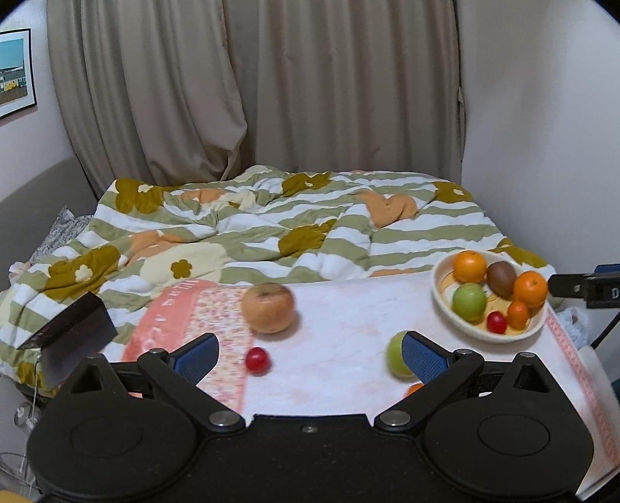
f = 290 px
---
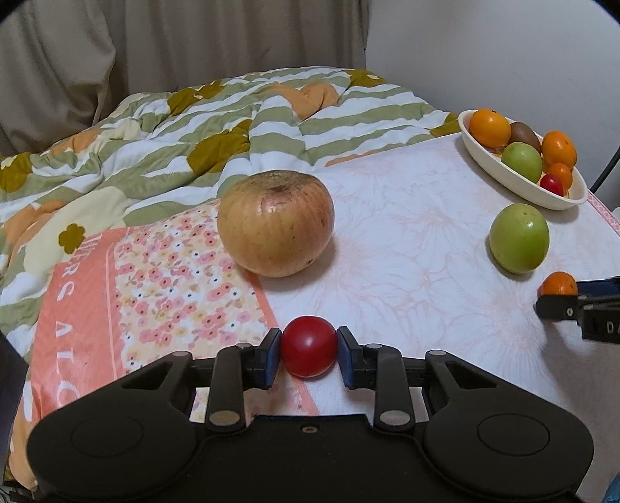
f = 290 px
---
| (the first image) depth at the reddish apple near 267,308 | 352 millimeters |
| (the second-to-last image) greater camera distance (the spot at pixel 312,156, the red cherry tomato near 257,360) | the spot at pixel 312,156 |
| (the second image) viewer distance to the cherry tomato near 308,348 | 136 millimeters |
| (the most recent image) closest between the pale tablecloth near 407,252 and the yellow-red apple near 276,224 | the yellow-red apple |
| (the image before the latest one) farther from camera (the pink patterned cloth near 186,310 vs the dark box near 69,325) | the dark box |
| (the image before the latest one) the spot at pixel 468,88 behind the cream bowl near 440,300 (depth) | 648 millimeters |
